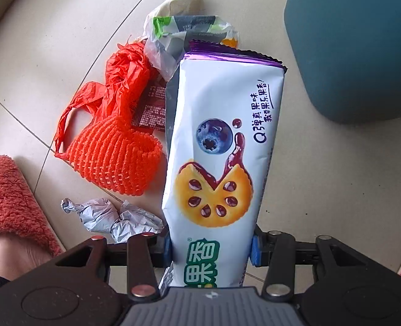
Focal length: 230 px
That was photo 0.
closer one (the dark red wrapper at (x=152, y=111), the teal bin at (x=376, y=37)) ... the teal bin
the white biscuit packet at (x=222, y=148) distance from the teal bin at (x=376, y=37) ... 146 mm
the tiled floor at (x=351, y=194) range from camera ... 271 mm
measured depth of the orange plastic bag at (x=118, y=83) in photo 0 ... 242 mm
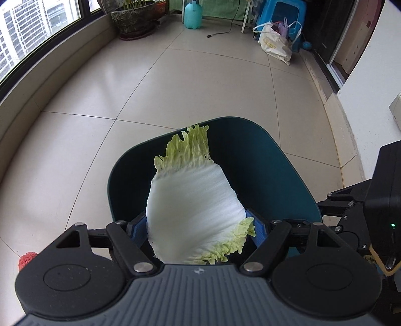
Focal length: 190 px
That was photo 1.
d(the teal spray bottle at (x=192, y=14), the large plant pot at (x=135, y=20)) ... 431 mm
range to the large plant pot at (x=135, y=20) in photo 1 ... 900 mm
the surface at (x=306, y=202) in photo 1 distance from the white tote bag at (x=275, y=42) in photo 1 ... 1168 mm
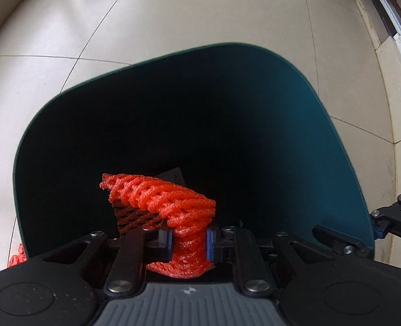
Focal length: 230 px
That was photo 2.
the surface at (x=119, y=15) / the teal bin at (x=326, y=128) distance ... 652 mm
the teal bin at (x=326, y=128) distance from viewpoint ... 163 mm
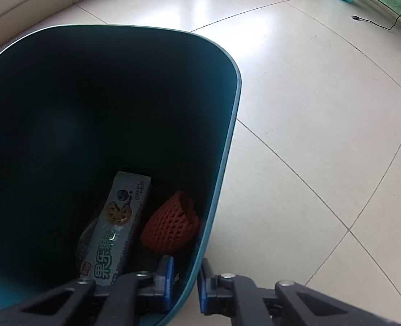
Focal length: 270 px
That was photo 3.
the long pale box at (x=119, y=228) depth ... 341 mm
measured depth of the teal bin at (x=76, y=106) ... 251 mm
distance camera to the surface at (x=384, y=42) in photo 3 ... 863 mm
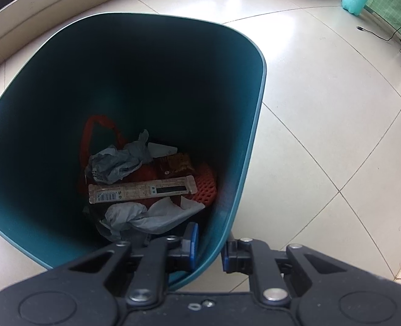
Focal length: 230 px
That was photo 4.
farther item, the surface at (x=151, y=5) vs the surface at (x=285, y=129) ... the surface at (x=151, y=5)
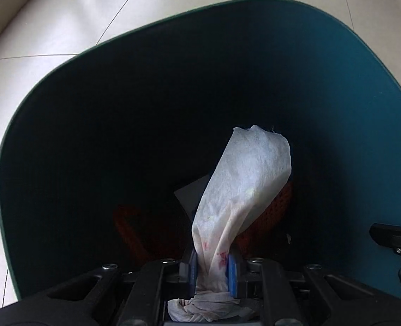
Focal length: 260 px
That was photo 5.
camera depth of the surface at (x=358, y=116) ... 191 mm
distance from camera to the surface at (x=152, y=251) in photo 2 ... 100 mm
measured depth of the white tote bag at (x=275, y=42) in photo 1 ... 929 mm
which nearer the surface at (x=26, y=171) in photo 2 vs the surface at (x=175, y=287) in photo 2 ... the surface at (x=175, y=287) in photo 2
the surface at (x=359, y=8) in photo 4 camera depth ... 894 mm
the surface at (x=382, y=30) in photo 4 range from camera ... 929 mm
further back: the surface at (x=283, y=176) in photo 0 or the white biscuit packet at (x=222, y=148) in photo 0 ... the surface at (x=283, y=176) in photo 0
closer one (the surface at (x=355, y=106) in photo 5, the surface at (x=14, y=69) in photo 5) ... the surface at (x=355, y=106) in photo 5
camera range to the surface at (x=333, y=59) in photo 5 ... 183 mm
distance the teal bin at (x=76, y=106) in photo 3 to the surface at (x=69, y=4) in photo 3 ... 855 mm
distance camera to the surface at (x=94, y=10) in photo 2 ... 561 mm
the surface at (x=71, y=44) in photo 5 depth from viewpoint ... 556 mm
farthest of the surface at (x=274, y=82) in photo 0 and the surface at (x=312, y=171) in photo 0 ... the surface at (x=312, y=171) in photo 0
